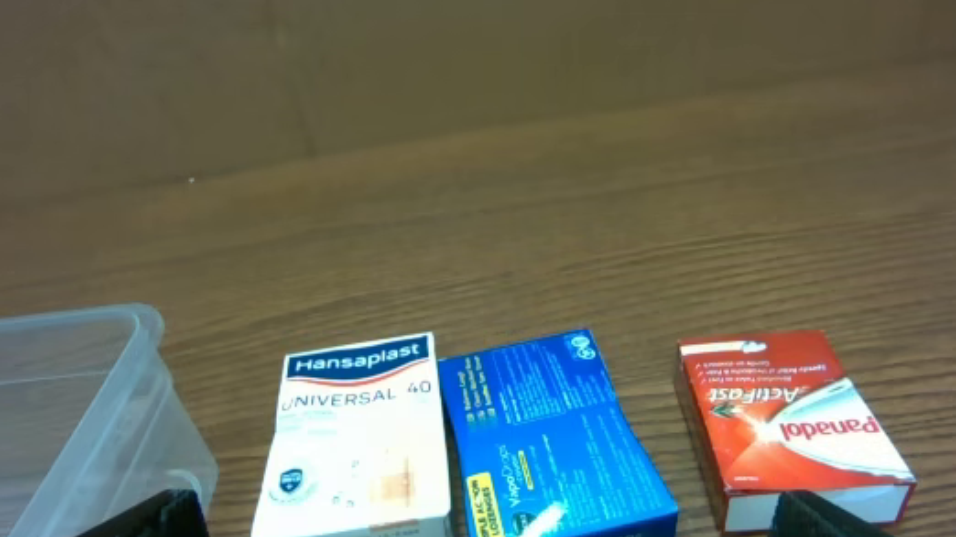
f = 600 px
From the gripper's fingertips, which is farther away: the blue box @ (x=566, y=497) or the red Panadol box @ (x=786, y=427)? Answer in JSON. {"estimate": "red Panadol box"}
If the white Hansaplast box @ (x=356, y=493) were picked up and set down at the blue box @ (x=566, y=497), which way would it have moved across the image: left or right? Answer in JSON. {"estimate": "right"}
